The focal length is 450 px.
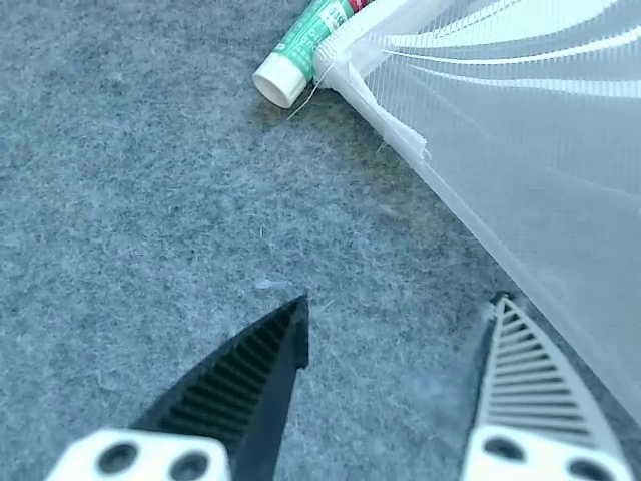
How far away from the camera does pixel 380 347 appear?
0.177 metres

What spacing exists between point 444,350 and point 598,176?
3.75 inches

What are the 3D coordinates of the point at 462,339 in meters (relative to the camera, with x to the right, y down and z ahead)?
(0.057, 0.041, 0.178)

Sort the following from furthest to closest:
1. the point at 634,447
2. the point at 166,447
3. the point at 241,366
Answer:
the point at 634,447 → the point at 241,366 → the point at 166,447

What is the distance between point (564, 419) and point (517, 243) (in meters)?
0.107

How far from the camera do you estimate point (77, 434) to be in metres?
0.173

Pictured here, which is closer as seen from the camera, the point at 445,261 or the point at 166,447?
the point at 166,447

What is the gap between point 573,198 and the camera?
0.185m

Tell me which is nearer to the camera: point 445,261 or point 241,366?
point 241,366

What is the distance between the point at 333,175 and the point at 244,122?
0.159 feet

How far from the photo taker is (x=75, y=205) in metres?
0.201

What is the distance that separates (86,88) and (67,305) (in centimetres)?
10.4

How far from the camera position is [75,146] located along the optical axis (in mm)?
210

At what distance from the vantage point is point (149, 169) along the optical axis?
0.204m

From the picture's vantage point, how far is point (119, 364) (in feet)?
0.591

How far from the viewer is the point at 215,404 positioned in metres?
0.092

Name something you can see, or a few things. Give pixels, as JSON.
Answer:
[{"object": "green glue stick", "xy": [305, 45]}]

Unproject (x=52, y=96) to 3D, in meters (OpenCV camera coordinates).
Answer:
(-0.127, -0.066, 0.219)
